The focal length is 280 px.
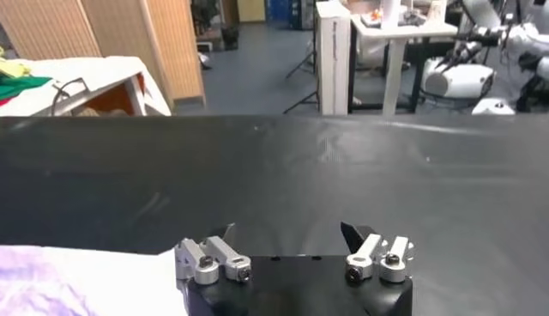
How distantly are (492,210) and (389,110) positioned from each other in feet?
3.95

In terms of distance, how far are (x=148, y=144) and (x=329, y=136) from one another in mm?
321

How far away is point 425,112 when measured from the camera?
2.25 metres

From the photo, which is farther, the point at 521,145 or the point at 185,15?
the point at 185,15

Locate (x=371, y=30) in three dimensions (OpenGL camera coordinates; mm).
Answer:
(401, 553, -1174)

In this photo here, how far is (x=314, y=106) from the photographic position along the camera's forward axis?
251.9 centimetres

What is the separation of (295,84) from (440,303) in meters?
3.00

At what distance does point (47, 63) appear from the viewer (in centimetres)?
112.7

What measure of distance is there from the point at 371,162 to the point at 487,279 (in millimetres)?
196

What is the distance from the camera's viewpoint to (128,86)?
1178 mm

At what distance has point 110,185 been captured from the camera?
414 mm

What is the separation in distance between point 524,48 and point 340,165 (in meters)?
1.31

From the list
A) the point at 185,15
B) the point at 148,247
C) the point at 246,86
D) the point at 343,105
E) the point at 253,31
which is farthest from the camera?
the point at 253,31

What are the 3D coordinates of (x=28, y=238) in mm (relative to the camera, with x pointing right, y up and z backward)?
(-299, -91, -338)

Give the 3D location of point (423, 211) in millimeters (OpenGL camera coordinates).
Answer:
(169, -56, -322)

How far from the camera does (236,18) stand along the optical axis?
6926 millimetres

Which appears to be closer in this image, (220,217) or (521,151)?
(220,217)

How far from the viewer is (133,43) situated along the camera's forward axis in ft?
6.74

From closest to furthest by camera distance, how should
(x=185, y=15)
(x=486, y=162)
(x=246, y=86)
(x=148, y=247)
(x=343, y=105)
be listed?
1. (x=148, y=247)
2. (x=486, y=162)
3. (x=343, y=105)
4. (x=185, y=15)
5. (x=246, y=86)

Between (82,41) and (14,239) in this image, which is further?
(82,41)

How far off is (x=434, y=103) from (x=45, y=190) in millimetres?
2668

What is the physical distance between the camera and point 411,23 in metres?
1.18

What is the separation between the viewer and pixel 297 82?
315.0cm
